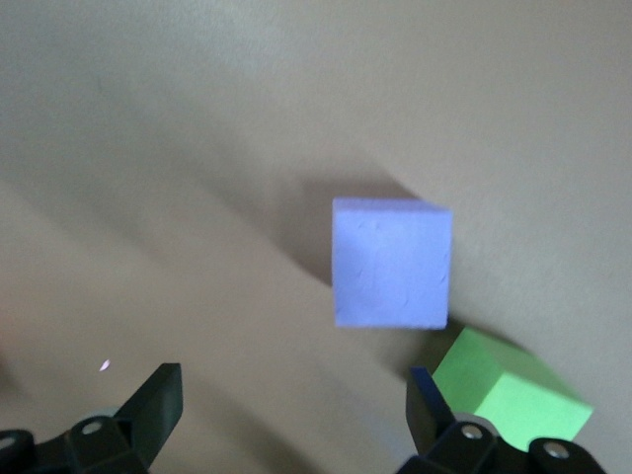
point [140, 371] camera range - 275 mm
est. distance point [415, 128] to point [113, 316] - 239 mm
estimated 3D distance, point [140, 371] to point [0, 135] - 180 mm
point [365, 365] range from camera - 270 mm
